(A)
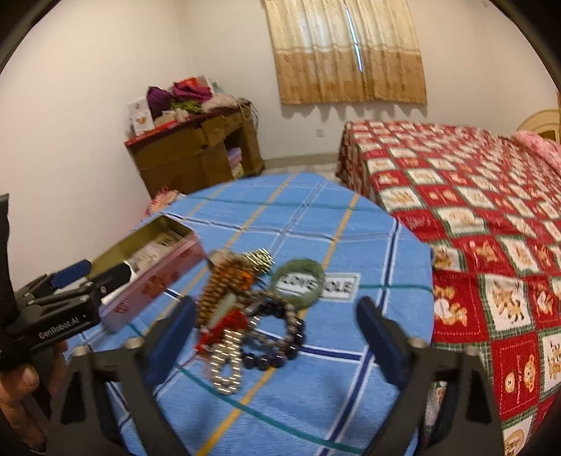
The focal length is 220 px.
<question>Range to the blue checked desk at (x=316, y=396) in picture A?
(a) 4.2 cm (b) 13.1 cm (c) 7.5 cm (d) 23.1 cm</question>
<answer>b</answer>
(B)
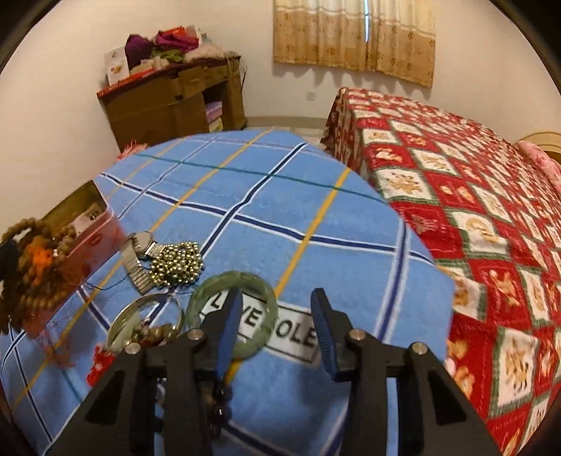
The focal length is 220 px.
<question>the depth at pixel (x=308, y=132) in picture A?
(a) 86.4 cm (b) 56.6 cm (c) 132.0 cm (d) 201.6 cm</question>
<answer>d</answer>
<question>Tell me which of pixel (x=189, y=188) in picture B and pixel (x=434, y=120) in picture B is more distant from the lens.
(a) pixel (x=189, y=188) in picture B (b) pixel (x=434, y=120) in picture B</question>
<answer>b</answer>
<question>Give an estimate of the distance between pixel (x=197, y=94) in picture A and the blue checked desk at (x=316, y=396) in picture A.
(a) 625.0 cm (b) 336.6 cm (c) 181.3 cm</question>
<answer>c</answer>
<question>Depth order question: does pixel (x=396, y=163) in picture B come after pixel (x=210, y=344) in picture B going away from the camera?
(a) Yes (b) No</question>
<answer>a</answer>
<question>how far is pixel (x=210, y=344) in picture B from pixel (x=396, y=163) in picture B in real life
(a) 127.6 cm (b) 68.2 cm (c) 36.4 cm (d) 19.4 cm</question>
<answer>c</answer>
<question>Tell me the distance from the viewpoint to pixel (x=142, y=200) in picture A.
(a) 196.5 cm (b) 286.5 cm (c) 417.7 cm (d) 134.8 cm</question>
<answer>d</answer>
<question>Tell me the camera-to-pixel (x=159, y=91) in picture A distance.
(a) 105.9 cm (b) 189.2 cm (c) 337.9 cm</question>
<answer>a</answer>
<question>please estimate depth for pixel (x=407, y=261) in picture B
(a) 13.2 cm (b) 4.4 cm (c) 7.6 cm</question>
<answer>a</answer>
